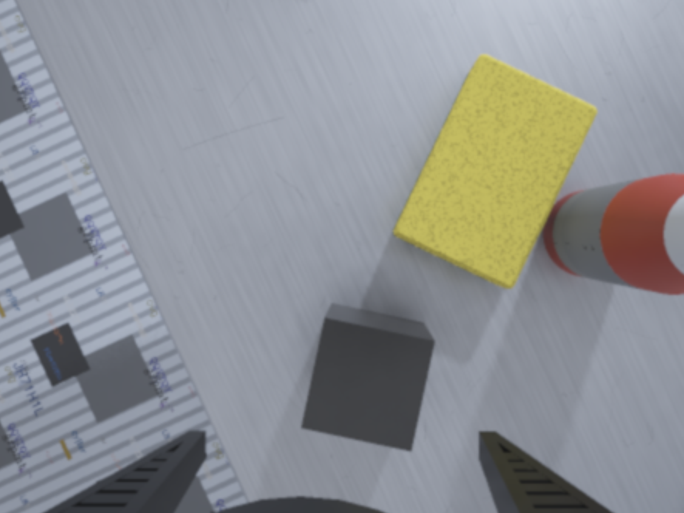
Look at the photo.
How far must you still advance to be level with the sponge located at x=494, y=170 in inches? Number only.
3.8
Would the gripper have to move left or right to meet the bottle located at x=670, y=234?
right
Checking alignment with the sponge located at x=494, y=170: does the arm go left or right?
right
Tell me how to nudge the arm so it's aiming right at point x=331, y=243. Report lengths in inches. Number only. Positive means right and down.
[-0.5, -1.8]
Q: lateral offset of the block located at x=369, y=377 from the end effector's fingertips. Report lengths in inches. Number only. Positive means right.
0.3
From the camera, how far is the block located at x=369, y=377 in inches? Number only.
8.8
